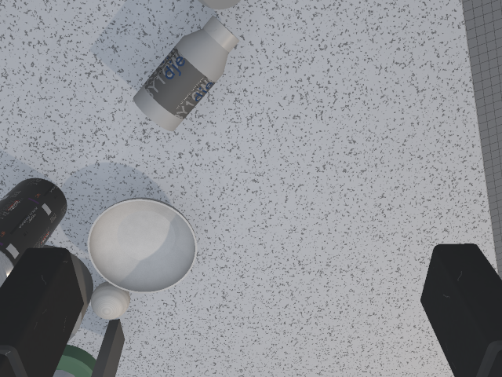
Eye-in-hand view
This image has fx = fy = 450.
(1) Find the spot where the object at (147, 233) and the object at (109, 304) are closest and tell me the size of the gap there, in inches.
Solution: 0.2 inches.
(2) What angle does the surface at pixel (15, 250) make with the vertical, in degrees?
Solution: 0°.
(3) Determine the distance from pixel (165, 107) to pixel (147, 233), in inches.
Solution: 5.9 inches.
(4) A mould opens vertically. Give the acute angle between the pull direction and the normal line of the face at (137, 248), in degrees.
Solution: 0°.
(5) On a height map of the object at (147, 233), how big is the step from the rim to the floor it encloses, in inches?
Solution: 1.0 inches.
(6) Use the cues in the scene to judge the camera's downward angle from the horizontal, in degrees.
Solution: 67°.
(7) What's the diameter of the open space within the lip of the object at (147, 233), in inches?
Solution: 4.0 inches.
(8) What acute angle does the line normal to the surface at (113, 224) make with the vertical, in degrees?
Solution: 31°.
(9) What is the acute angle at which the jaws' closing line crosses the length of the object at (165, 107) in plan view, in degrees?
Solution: 47°.
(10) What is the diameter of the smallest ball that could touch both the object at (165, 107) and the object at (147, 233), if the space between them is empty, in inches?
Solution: 2.8 inches.
